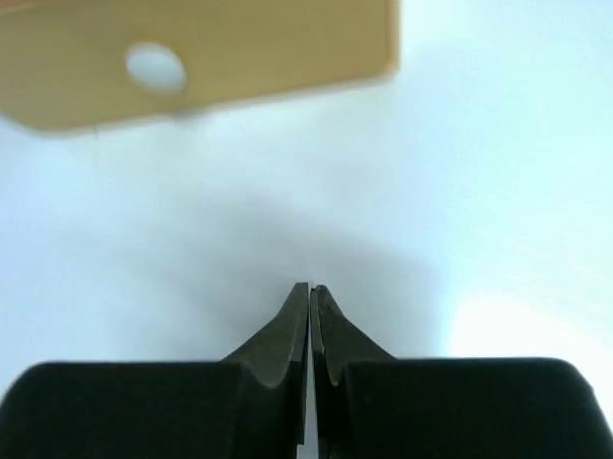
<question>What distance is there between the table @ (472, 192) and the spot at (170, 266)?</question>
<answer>13.0 cm</answer>
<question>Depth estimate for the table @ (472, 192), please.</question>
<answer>15.3 cm</answer>
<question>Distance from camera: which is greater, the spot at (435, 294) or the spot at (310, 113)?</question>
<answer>the spot at (310, 113)</answer>
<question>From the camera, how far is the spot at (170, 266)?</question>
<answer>17.5 cm</answer>
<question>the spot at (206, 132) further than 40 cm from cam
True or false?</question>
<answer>false</answer>
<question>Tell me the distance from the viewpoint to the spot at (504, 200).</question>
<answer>15.0 cm</answer>
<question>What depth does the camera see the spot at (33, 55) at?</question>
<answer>14.3 cm</answer>
